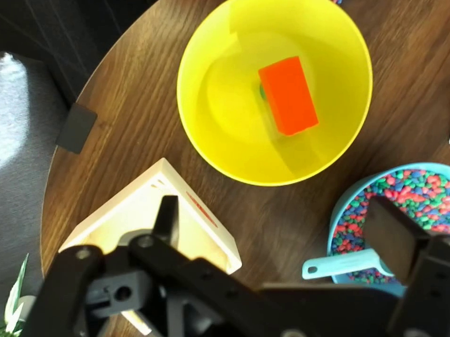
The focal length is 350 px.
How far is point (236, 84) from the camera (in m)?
0.36
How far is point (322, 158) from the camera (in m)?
0.34
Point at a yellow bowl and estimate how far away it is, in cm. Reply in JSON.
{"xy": [227, 156], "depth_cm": 34.5}
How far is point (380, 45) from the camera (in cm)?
36.9
